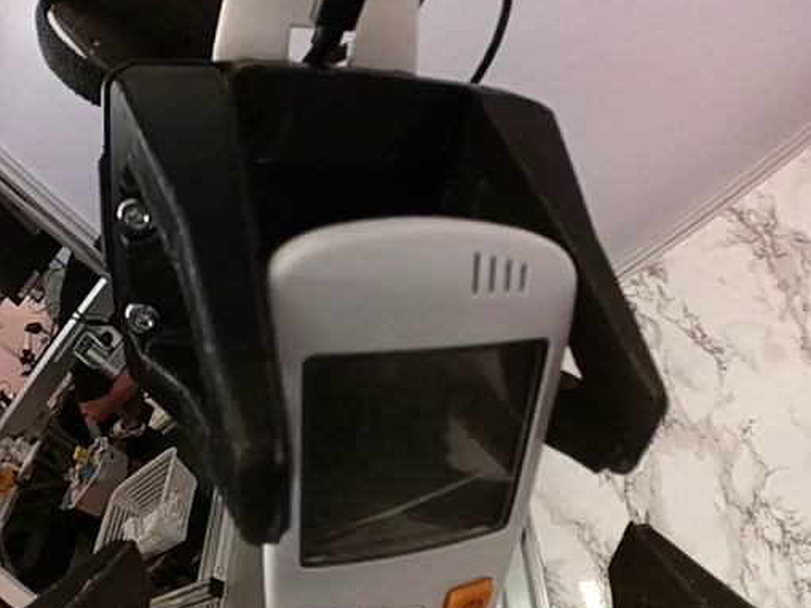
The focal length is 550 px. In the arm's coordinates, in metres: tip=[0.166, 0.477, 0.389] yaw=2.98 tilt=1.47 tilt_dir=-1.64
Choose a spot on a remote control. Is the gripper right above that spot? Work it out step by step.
Remote control: pixel (414, 442)
Going straight down, the gripper lands: below the image
Gap right in the image: about 0.026 m
Gap up in the image: about 0.000 m
Image right, in the arm's axes = (cos(yaw), sin(yaw)) = (cos(2.98), sin(2.98)) = (-0.987, 0.161)
Image up, in the arm's axes = (-sin(yaw), cos(yaw)) = (-0.161, -0.987)
Move = gap right * image right + gap up * image up = 0.026 * (-0.987, 0.161) + 0.000 * (-0.161, -0.987) = (-0.026, 0.004) m
Target = tip + move = (0.166, 0.477) + (-0.026, 0.004) = (0.140, 0.481) m
Length of the move = sqrt((-0.026)^2 + 0.004^2) = 0.026 m
Lined up (within 0.02 m)? 0.026 >= 0.02, so no
